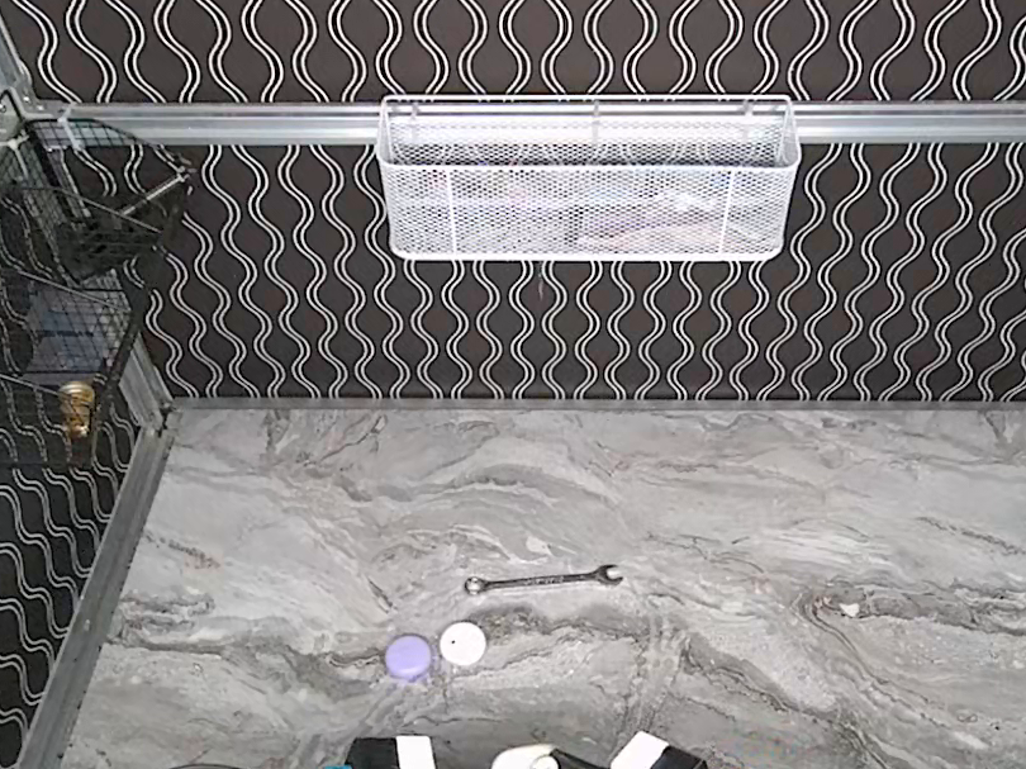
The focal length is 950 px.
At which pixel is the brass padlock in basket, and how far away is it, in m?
(76, 397), 0.833 m
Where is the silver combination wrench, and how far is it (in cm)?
(607, 574), 106.3 cm
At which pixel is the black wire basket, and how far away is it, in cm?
(15, 343), 94.9 cm
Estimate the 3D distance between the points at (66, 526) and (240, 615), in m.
0.23
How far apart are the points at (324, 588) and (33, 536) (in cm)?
30.6
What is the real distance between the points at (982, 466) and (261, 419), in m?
0.91
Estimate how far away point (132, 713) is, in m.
0.96
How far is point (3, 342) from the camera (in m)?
0.95
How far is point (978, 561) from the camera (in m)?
1.08
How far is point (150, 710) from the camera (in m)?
0.97
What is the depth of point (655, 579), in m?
1.06
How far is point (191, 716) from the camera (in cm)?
96.2
